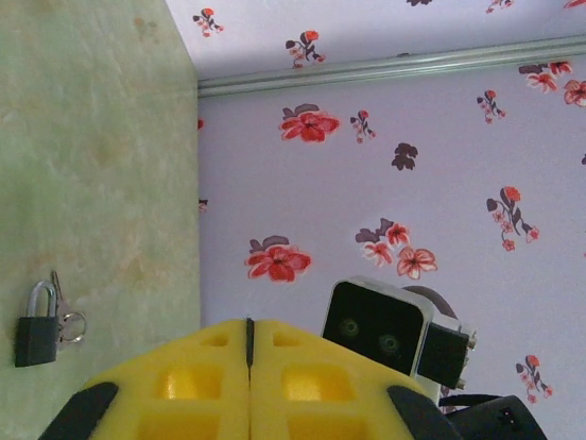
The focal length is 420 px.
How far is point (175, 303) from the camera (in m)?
0.570
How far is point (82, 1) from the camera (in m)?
0.371
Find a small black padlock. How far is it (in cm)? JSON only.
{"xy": [37, 331], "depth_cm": 25.3}
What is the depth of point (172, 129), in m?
0.627
